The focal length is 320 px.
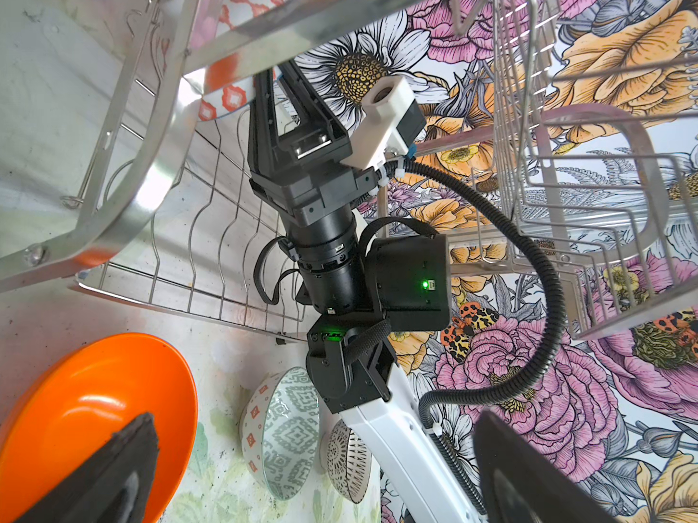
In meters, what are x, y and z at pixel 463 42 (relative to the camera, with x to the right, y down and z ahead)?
(0.151, -0.277, 0.442)

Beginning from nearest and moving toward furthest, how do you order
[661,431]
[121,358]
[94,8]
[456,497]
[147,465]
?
[147,465] → [121,358] → [94,8] → [456,497] → [661,431]

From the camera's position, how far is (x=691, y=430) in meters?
0.709

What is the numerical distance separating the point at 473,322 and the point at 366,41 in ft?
2.293

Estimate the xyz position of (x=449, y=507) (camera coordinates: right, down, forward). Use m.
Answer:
(0.087, 0.204, 0.307)

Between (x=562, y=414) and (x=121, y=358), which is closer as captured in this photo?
(x=121, y=358)

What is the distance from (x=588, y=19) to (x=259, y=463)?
1.996ft

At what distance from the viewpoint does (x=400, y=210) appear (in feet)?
2.803

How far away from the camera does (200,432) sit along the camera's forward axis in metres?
0.298

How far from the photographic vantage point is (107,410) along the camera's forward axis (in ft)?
0.676

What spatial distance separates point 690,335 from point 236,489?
91.5 centimetres

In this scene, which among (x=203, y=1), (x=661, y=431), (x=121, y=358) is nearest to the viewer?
(x=203, y=1)

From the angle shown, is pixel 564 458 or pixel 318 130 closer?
pixel 318 130

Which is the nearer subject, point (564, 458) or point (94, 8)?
point (94, 8)

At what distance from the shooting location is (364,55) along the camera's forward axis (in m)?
0.456

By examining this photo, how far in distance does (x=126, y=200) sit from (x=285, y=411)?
0.349 metres

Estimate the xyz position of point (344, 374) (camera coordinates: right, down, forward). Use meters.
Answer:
(-0.006, 0.089, 0.279)

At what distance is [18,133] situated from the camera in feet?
0.591

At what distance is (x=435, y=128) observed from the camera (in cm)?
58.7

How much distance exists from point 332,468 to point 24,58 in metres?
0.532

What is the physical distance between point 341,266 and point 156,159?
0.558 feet

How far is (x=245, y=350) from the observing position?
0.368 metres

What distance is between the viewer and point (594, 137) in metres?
0.615
